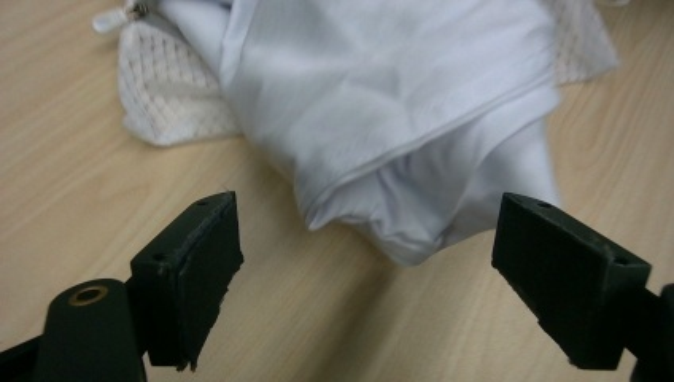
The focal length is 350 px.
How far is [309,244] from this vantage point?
154 millimetres

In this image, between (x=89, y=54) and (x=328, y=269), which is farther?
(x=89, y=54)

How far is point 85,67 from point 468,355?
9.56 inches

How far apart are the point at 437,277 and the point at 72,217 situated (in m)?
0.165

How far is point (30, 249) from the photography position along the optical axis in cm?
14.7

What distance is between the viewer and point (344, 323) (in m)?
0.140

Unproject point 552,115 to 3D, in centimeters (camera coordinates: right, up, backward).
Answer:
(12.1, 4.3, -19.3)

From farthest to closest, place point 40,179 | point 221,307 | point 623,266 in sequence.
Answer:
point 40,179 > point 221,307 > point 623,266

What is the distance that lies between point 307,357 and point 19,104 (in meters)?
0.195

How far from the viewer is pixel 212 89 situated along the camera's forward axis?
0.588ft

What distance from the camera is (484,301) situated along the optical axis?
146 millimetres

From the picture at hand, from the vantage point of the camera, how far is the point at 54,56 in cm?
19.5

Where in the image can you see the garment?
[398,159]

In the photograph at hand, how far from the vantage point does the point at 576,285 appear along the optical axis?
68 millimetres

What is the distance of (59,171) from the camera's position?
16.3 centimetres

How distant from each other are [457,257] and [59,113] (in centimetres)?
21.1

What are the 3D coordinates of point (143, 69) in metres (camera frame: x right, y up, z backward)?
(-0.099, 0.063, -0.176)

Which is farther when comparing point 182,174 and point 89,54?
point 89,54
